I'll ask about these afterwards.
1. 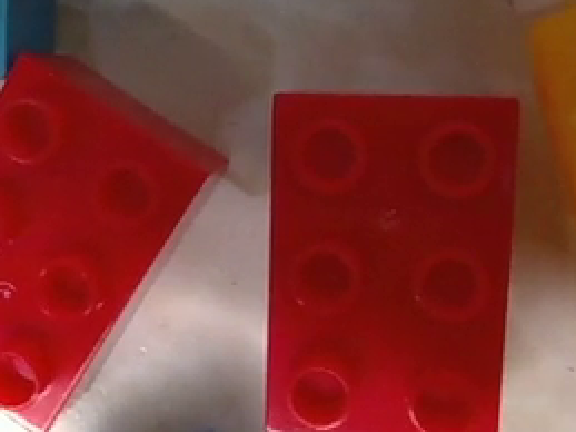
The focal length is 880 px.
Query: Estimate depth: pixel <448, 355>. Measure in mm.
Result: roughly 117 millimetres
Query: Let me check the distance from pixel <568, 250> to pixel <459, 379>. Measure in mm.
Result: roughly 31 millimetres
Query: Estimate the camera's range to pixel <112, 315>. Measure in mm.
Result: roughly 124 millimetres
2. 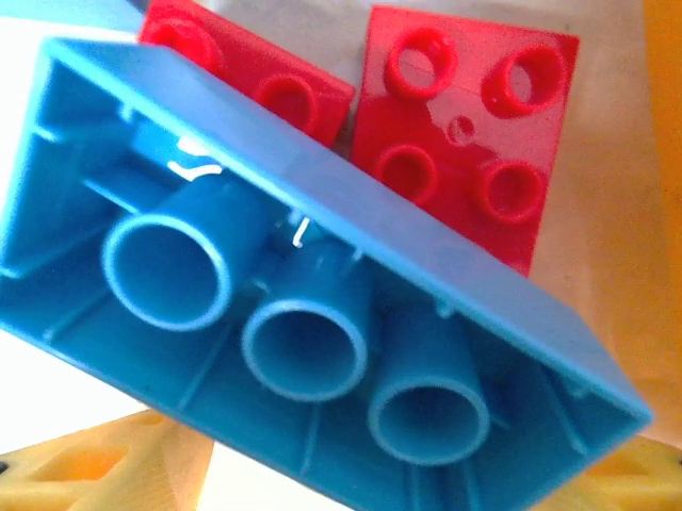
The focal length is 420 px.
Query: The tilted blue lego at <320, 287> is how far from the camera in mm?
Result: roughly 47 millimetres
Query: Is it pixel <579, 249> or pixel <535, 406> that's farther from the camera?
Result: pixel <579, 249>
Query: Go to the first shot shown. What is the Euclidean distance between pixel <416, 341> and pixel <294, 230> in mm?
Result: roughly 22 millimetres
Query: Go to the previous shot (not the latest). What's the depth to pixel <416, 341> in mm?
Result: roughly 118 millimetres
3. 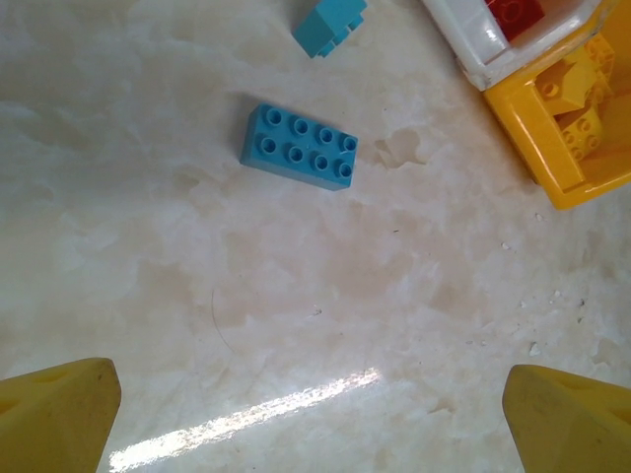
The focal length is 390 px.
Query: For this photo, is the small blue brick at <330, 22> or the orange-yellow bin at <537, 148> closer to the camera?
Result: the small blue brick
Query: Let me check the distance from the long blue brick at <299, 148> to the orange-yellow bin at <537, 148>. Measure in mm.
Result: roughly 191 millimetres
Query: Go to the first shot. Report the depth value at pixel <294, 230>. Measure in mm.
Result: roughly 118 millimetres
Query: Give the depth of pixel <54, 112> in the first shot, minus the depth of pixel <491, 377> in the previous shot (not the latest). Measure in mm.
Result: 56 millimetres
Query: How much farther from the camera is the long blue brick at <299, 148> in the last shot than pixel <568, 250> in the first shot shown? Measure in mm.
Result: 80 millimetres
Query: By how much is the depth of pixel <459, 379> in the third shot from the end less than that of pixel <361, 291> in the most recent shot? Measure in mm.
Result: 141 millimetres
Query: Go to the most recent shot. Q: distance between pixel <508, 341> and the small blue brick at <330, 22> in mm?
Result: roughly 278 millimetres
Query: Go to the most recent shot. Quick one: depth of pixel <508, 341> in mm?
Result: roughly 321 millimetres
